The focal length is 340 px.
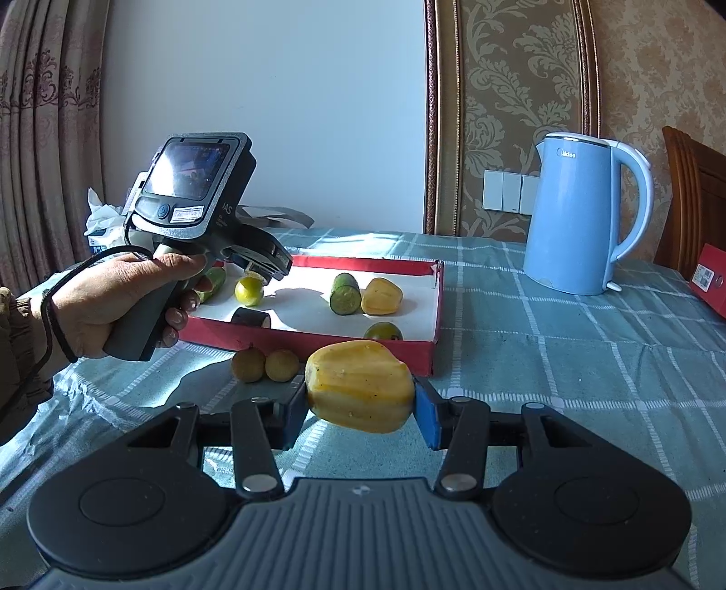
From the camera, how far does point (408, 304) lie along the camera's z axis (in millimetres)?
389

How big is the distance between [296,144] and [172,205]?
2.313 feet

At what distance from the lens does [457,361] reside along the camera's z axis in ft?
0.967

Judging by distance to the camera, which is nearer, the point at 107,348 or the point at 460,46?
the point at 107,348

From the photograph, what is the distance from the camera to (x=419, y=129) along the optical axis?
71.9 cm

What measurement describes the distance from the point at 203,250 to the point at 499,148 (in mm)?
665

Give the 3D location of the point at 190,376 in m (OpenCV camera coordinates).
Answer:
(-0.153, 0.066, 0.275)

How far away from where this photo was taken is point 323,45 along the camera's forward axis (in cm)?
69.1

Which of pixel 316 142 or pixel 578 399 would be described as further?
pixel 316 142

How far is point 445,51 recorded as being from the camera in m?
0.577

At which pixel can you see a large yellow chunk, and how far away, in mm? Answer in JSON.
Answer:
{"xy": [359, 386], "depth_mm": 122}

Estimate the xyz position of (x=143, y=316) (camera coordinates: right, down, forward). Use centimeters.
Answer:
(-15.9, 1.0, 21.2)

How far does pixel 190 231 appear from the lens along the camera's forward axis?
0.683 feet

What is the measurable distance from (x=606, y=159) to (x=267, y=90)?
833mm

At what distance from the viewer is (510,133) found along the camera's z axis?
62.9 cm

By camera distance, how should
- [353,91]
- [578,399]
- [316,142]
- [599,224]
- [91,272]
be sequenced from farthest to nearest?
[316,142] > [353,91] > [599,224] > [578,399] > [91,272]

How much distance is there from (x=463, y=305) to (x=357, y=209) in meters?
0.527

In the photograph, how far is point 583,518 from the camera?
0.040m
